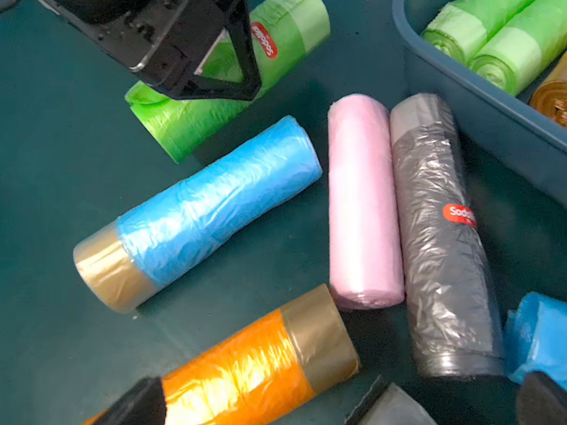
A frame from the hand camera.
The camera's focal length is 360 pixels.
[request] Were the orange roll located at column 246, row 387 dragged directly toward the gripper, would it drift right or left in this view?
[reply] right
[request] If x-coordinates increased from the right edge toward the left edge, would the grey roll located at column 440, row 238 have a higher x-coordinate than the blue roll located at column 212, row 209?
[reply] no
